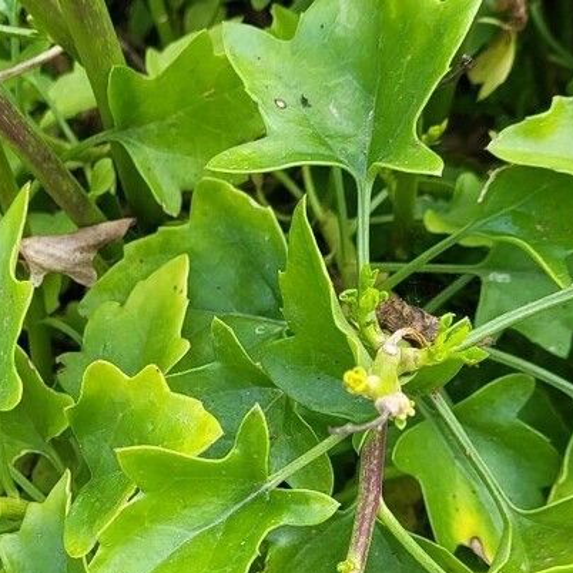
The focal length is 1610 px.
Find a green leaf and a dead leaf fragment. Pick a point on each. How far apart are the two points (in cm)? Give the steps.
Green leaf: pixel (186, 533), depth ≈ 37.8 cm
Dead leaf fragment: pixel (71, 251), depth ≈ 47.5 cm
Gap across the image ≈ 8.3 cm
Depth gap = 47.5 - 37.8 = 9.7 cm
Distance = √(gap across the image² + depth gap²) = √(8.3² + 9.7²) = 12.8 cm
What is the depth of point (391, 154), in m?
0.41
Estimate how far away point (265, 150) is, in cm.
41.6
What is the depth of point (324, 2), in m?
0.42
